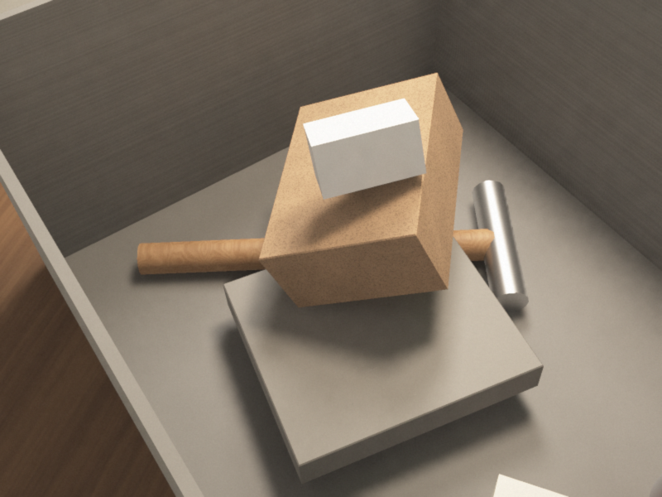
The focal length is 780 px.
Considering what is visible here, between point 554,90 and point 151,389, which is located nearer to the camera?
point 151,389

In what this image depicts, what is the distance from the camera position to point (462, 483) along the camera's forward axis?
512 mm

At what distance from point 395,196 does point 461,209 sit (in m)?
0.18

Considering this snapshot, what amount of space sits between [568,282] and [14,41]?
427 millimetres

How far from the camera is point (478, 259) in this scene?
0.61 m

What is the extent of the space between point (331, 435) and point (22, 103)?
29.6cm

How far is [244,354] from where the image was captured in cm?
57.6

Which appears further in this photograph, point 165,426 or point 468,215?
point 468,215

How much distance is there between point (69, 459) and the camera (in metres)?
0.53

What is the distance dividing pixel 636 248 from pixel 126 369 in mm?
445

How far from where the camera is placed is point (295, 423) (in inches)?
19.30

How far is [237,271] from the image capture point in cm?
62.2

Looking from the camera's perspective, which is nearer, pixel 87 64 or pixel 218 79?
pixel 87 64

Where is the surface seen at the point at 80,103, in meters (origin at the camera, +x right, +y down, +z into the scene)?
(-0.174, -0.101, 0.546)

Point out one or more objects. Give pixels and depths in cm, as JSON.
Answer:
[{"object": "box", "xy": [371, 222], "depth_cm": 48.2}]

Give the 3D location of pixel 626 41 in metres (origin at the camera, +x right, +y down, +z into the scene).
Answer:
(0.200, -0.140, 0.530)

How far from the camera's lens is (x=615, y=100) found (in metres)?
0.56

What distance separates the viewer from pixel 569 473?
51.4cm
